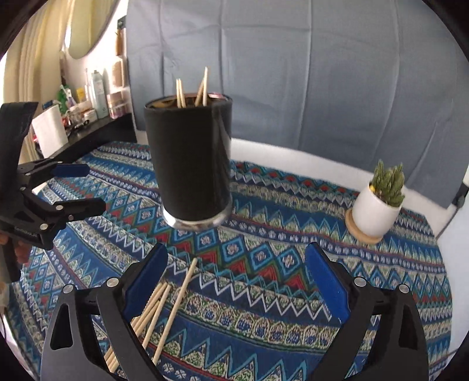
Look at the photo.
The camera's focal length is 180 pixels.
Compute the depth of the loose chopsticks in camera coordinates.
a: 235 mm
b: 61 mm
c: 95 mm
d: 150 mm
d
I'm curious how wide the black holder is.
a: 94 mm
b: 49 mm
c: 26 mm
a
